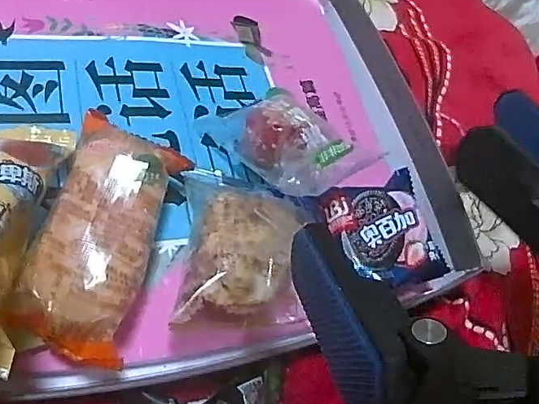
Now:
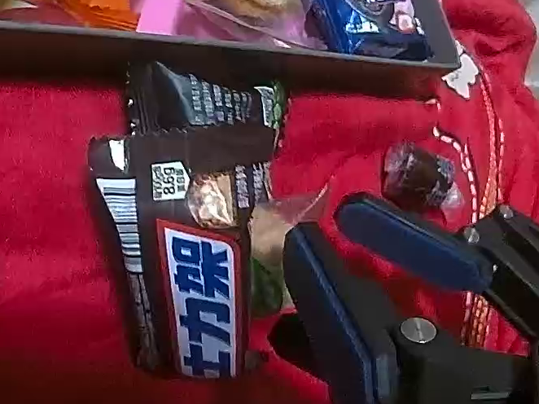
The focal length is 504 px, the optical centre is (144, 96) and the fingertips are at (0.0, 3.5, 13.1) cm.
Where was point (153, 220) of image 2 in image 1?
out of view
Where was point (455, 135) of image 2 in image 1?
[488, 323]
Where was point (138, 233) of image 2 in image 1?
out of view
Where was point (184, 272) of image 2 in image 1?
out of view
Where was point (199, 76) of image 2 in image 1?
[179, 400]
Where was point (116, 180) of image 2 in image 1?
out of view
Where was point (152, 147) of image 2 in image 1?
out of view
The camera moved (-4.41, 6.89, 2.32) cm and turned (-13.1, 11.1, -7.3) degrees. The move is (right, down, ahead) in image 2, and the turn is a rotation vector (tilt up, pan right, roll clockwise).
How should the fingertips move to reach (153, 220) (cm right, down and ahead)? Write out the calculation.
In image 1: out of view, so can't triangulate
Estimated depth ≈ 11.0 cm
Right of the camera = (x - centre x) × depth / focal length = (153 - 144) × 11.0 / 504 = 0.2 cm
Down from the camera = (y - centre y) × depth / focal length = (220 - 96) × 11.0 / 504 = 2.7 cm
Offset = (right, down, depth) - fingertips = (0.2, 2.7, 11.0) - (0.0, 3.5, 13.1) = (0.2, -0.8, -2.1) cm
Between the fingers? maybe
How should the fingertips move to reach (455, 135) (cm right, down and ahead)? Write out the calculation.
In image 1: (488, 323)
Lens distortion: too large to triangulate
Estimated depth ≈ 24.4 cm
Right of the camera ≈ 17.5 cm
Down from the camera ≈ 2.2 cm
Offset = (right, down, depth) - fingertips = (17.5, 2.2, 24.4) - (0.0, 3.5, 13.1) = (17.5, -1.3, 11.3) cm
Between the fingers? no
